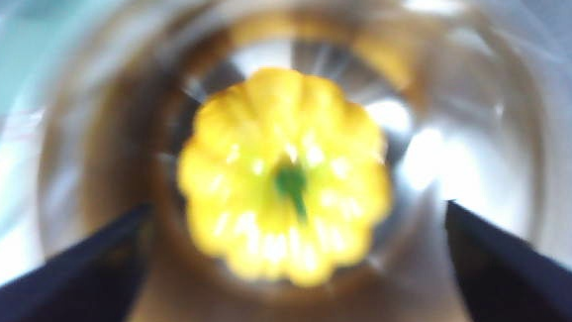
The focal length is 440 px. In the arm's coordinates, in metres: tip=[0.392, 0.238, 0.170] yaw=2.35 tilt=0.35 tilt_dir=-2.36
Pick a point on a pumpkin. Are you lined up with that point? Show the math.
Pumpkin: at (285, 188)
Where the gripper would land: (299, 193)
Gap right in the picture: about -0.005 m
Gap up in the picture: about 0.002 m
Picture right, in the arm's axes = (cos(yaw), sin(yaw)) = (cos(2.35), sin(2.35)) = (-0.703, 0.711)
Picture up, in the arm's axes = (-sin(yaw), cos(yaw)) = (-0.711, -0.703)
Move = gap right * picture right + gap up * picture up = -0.005 * (-0.703, 0.711) + 0.002 * (-0.711, -0.703) = (0.002, -0.005) m
New position = tip + move = (0.392, 0.238) + (0.002, -0.005) = (0.394, 0.233) m
Distance to move = sqrt(0.002^2 + (-0.005)^2) = 0.005 m
Lined up (within 0.02 m)? 0.005 < 0.02, so yes
